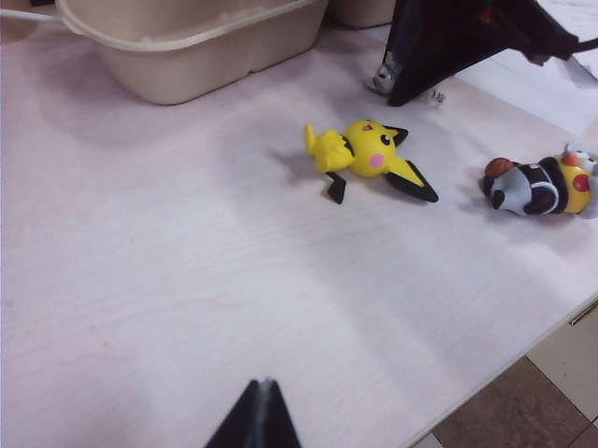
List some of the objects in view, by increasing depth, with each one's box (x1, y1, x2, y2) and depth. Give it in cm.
panda figurine: [483, 144, 598, 218], 21.1 cm
yellow pichu figurine: [305, 119, 438, 203], 23.0 cm
beige plastic bin: [56, 0, 328, 105], 23.4 cm
beige plastic bin: [0, 0, 36, 45], 30.6 cm
white paper sheet: [362, 26, 598, 135], 31.5 cm

